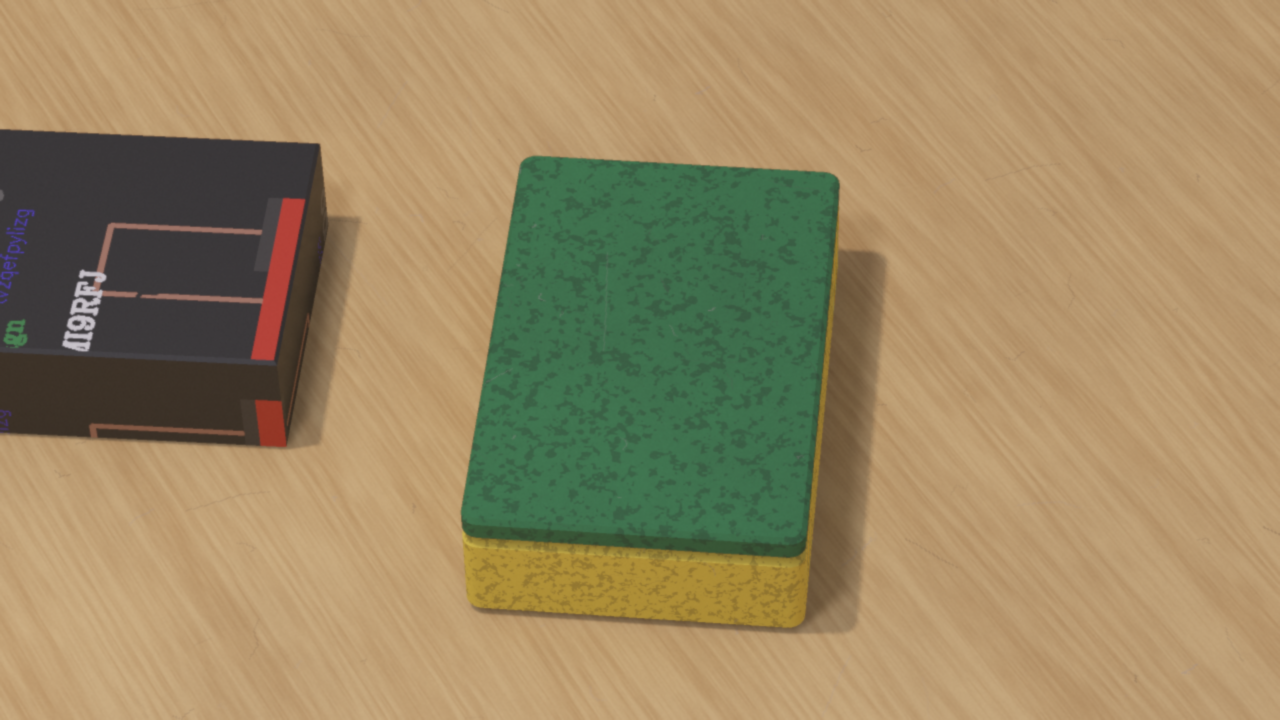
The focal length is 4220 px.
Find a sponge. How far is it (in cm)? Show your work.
Pixel: (654, 393)
Edges: (484, 373), (824, 405)
Size in pixels = sqrt((824 - 484)^2 + (405 - 373)^2) = 342 px
Actual size: about 7.1 cm
Distance from the camera = focal length * actual size / size in pixels = 4220 * 7.1 / 342 = 87.6 cm
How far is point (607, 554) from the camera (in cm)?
85.5
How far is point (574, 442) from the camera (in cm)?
86.6
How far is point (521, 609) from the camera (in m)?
0.870
